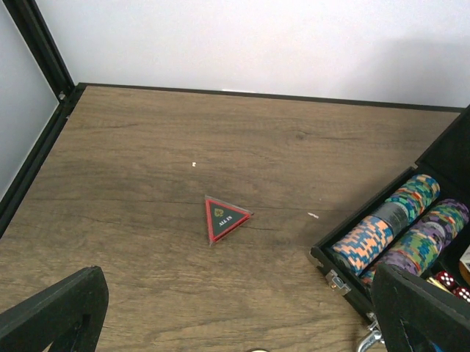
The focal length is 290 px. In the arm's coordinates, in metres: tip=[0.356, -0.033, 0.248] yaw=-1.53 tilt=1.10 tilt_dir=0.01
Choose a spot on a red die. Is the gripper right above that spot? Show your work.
Red die: at (443, 276)
Spot straight below the gripper: below the picture
Error right in the picture: about 0.250 m
Error up in the picture: about 0.081 m
Picture right, in the arm's axes = (cos(yaw), sin(yaw)) = (cos(-1.53), sin(-1.53)) = (0.041, -0.999)
Picture up, in the arm's axes = (-sin(yaw), cos(yaw)) = (0.999, 0.041)
Move = error right * picture right + error up * picture up = 0.250 * (0.041, -0.999) + 0.081 * (0.999, 0.041) = (0.091, -0.246) m
Goal = tip + move = (0.356, -0.033) + (0.091, -0.246) = (0.447, -0.279) m
Length of the move = sqrt(0.091^2 + (-0.246)^2) = 0.262 m
Lined up (within 0.02 m)? 0.262 >= 0.02, so no
